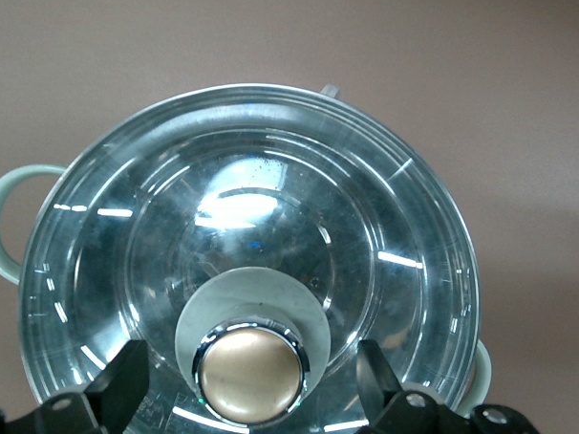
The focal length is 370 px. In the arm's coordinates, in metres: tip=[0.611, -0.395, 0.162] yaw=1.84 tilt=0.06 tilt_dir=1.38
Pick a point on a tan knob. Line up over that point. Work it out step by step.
Tan knob: pixel (250, 372)
Going straight down, the gripper lands at: (253, 348)
Error right in the image ~ 0.000 m
Error up in the image ~ 0.003 m
Image right, in the arm's axes = (cos(yaw), sin(yaw)) = (cos(1.84), sin(1.84)) = (-0.266, 0.964)
Image up, in the arm's axes = (-sin(yaw), cos(yaw)) = (-0.964, -0.266)
Move = error right * image right + error up * image up = 0.000 * (-0.266, 0.964) + 0.003 * (-0.964, -0.266) = (-0.003, -0.001) m
Goal = tip + move = (0.611, -0.395) + (-0.003, -0.001) = (0.608, -0.396) m
Distance to move = sqrt((-0.003)**2 + (-0.001)**2) = 0.003 m
Lined up to begin with (within 0.02 m)? 0.003 < 0.02, so yes
